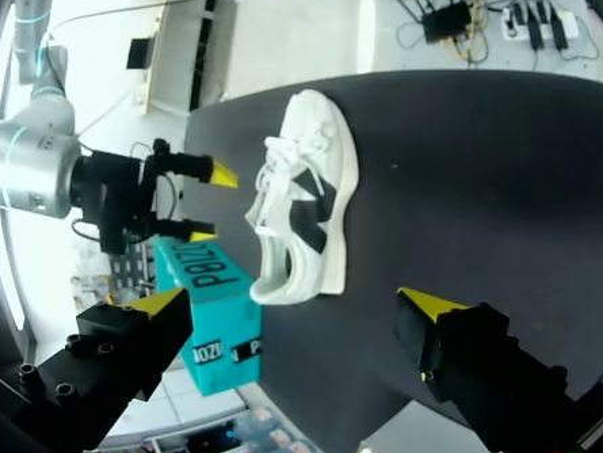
Someone says the shoebox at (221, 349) is farther from the camera than the shoe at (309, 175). Are they right?
=> Yes.
In a NumPy image array indexed as img[row, col] with row 0 at the top, is the row index of the shoe smaller than that of the shoebox?
=> Yes.
Suppose both were swapped for identical balls at the same spots. Which ball would appear larger, the shoe or the shoebox?
=> The shoe.
